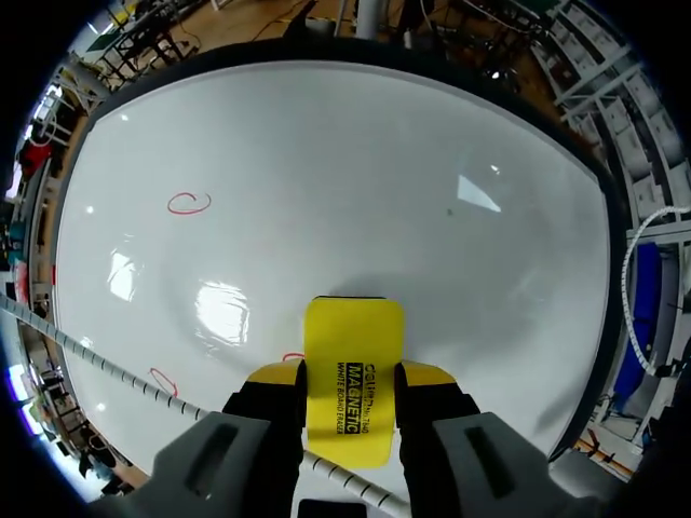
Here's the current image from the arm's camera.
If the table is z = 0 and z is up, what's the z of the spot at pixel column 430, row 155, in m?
0.00
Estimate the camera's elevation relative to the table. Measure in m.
0.15
